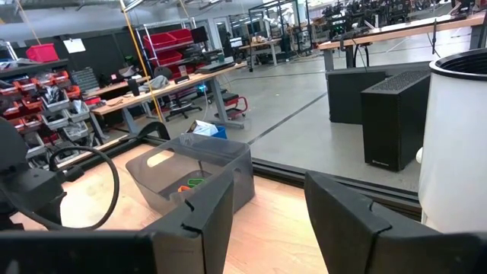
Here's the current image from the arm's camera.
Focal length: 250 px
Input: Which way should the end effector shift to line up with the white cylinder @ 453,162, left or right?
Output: right
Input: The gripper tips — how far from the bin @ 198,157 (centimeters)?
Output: 40.2
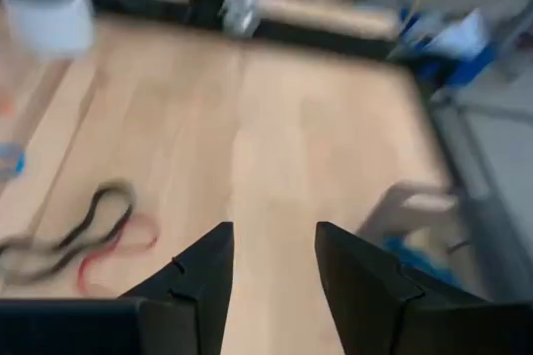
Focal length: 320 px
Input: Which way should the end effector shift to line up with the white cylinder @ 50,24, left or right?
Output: left
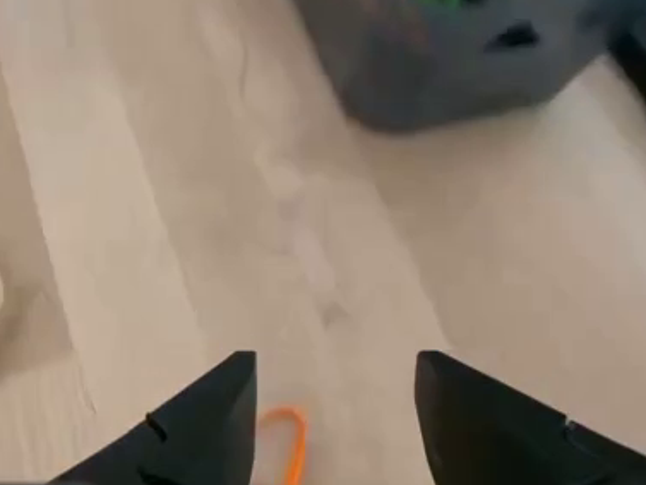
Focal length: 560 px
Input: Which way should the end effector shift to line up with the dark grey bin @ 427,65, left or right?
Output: right
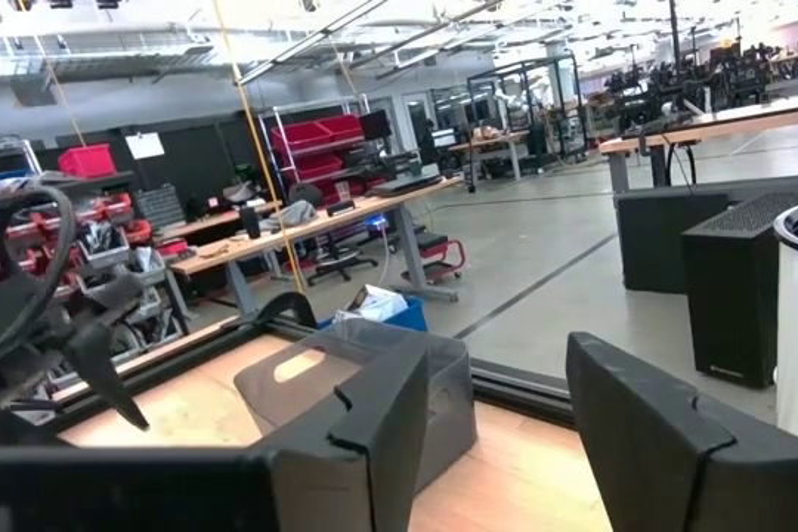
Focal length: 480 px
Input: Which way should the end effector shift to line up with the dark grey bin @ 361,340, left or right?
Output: left
